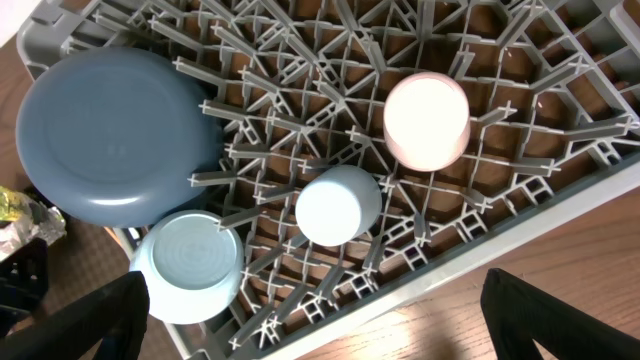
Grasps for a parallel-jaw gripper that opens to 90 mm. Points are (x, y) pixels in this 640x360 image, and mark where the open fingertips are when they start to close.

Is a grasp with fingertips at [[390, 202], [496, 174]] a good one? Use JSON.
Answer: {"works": false, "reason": "misses"}

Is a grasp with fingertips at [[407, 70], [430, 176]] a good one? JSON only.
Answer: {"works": true}

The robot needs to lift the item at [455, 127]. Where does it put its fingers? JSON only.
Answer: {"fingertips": [[373, 109], [476, 145]]}

